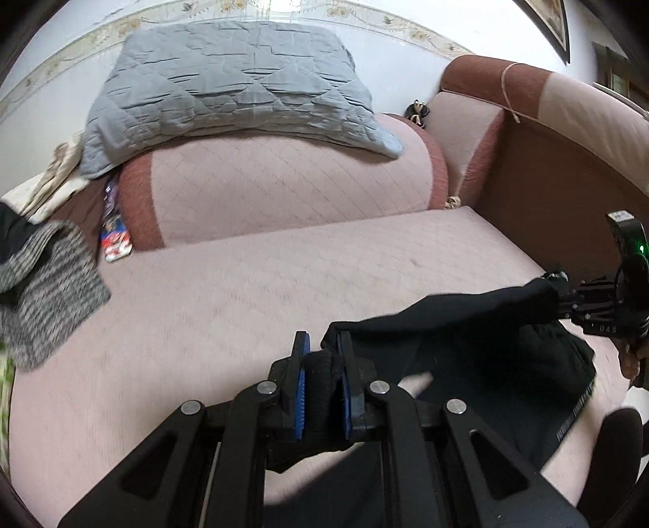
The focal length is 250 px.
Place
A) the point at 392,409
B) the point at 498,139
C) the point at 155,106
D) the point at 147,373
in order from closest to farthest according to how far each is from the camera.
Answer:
the point at 392,409 → the point at 147,373 → the point at 155,106 → the point at 498,139

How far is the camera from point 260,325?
0.958ft

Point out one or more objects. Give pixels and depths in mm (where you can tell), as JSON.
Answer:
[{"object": "pink quilted seat cushion", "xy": [284, 284], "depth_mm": 350}, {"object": "black pants", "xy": [478, 362]}]

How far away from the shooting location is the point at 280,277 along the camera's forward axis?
36.1 centimetres

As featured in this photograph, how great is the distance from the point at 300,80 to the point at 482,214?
661 millimetres

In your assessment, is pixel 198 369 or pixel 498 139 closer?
pixel 198 369

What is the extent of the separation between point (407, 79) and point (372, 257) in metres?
0.692

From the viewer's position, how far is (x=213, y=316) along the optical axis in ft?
0.965

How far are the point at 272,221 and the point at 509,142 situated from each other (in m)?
0.739

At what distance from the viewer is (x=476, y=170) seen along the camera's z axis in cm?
59.0

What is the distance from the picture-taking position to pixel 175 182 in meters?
0.373

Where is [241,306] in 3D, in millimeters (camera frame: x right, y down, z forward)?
(-106, 43, 313)

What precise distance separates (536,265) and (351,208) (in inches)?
19.67

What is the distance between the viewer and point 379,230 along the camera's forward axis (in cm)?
49.3

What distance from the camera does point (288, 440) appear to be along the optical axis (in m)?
0.065

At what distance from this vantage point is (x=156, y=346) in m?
0.246

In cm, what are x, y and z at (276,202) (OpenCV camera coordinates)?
(-8.7, -13.3, 45.6)

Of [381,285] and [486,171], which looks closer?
[381,285]
